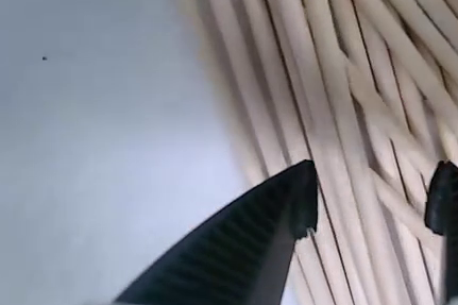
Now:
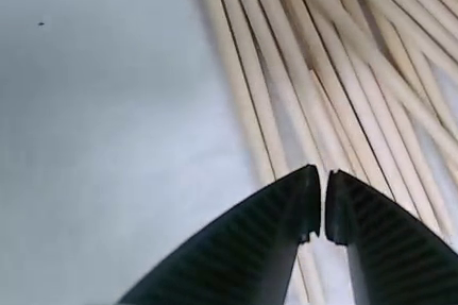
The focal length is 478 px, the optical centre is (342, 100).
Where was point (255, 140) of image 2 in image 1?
hidden
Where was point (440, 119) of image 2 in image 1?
out of view
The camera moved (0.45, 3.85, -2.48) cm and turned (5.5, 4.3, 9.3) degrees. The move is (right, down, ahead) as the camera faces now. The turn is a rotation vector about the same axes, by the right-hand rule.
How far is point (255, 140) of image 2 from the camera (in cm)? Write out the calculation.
Same point in image 1: hidden, so can't triangulate
Depth ≈ 16.1 cm
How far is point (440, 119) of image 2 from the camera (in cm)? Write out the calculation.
Same point in image 1: out of view, so can't triangulate
Depth ≈ 18.0 cm
